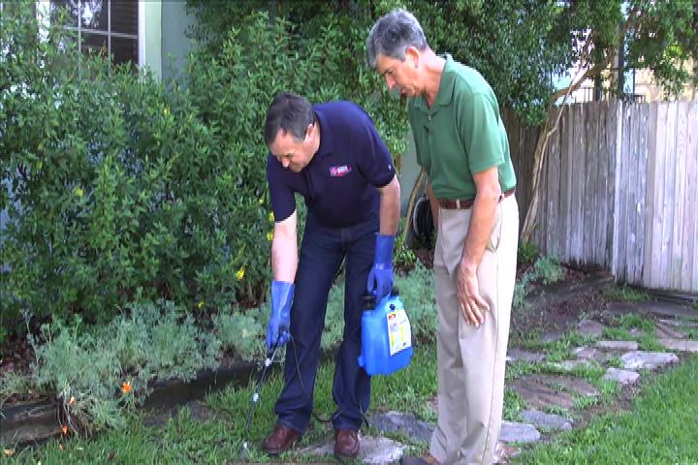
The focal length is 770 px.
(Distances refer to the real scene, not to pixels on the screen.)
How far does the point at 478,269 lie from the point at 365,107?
10.6 feet

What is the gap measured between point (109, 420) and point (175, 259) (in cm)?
128

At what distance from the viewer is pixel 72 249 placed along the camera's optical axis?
15.1ft

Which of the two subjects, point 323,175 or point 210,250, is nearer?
point 323,175

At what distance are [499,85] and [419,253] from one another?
83.1 inches

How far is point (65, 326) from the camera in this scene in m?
4.63

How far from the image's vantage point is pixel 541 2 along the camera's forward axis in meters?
7.05

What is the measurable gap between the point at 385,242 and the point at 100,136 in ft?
6.52

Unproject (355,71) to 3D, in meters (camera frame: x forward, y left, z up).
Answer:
(6.41, -0.05, 1.34)

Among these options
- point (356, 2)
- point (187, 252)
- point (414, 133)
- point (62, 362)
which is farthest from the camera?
point (356, 2)

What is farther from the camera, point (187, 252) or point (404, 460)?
point (187, 252)

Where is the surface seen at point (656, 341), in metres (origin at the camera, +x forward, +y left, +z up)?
(6.03, -2.40, -0.85)

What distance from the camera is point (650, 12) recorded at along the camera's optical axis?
299 inches

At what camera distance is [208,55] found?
552cm

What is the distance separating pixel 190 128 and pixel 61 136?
765 mm

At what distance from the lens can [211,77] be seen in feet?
16.9

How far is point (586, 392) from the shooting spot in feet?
16.0

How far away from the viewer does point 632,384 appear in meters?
5.04

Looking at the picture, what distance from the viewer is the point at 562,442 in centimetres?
405

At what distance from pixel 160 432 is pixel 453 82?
7.88 feet

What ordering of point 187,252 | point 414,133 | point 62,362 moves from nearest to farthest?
point 414,133 → point 62,362 → point 187,252

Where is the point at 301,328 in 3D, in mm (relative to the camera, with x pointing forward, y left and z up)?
(3898, 242, -486)

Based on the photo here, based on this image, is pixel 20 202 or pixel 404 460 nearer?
pixel 404 460
